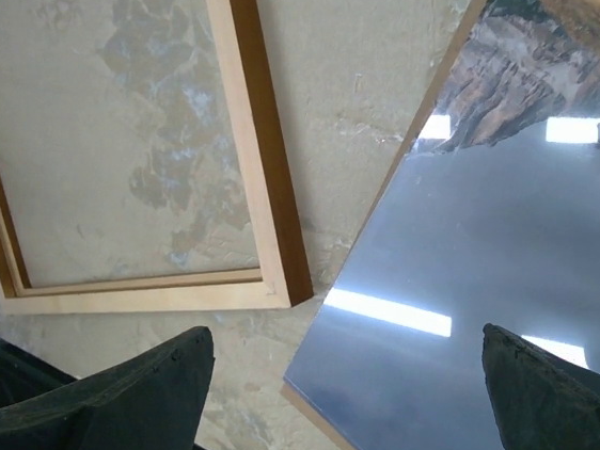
Prompt: Say whether the arm needs to shift left or right to align with the wooden strip at 234,17.
Response: Left

Prompt: how much further does the gripper need to advance to be level with the wooden strip at 234,17
No need to be exact.
Response: 6 in

